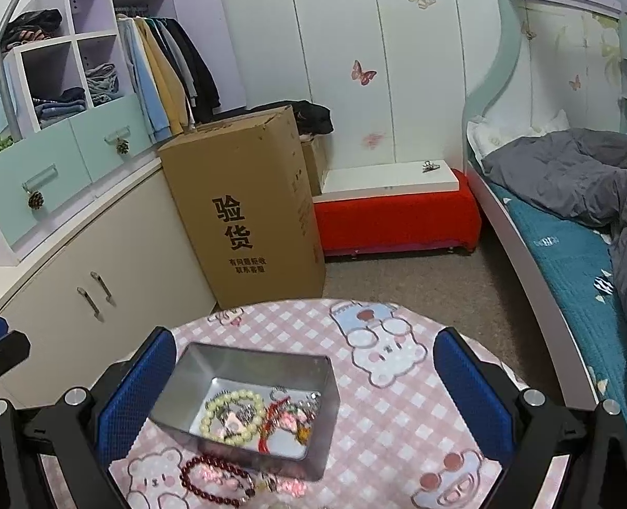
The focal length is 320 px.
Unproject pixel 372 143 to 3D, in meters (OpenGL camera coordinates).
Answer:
(0.313, 0.576, -1.582)

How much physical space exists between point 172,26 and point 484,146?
1557mm

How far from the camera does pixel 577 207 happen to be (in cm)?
80.6

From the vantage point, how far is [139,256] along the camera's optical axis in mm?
952

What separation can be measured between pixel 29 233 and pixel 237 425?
2.673ft

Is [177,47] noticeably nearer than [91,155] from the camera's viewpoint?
No

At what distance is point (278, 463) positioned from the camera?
196 mm

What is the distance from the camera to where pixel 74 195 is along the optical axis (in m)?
0.77

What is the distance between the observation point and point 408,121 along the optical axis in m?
1.48

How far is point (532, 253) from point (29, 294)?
1.38m

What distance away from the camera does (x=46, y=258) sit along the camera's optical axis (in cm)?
60.0

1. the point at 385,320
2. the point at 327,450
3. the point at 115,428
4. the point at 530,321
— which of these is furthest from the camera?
the point at 530,321

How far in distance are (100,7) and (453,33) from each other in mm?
1586

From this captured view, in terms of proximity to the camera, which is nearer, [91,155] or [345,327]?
[345,327]

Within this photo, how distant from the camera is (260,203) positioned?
3.519ft

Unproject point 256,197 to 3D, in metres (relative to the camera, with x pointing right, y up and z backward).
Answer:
(-0.194, 0.191, -1.061)

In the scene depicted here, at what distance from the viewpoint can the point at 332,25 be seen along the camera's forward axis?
4.092 ft

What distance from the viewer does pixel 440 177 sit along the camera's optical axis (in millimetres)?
1368

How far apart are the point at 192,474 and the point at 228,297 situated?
115.4 cm

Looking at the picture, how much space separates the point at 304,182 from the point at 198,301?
2.176ft

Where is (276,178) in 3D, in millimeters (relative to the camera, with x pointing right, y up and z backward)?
(-119, 245, -1013)

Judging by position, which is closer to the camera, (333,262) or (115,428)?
(115,428)

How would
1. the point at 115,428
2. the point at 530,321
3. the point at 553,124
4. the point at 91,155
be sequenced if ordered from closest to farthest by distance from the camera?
the point at 115,428 < the point at 91,155 < the point at 530,321 < the point at 553,124
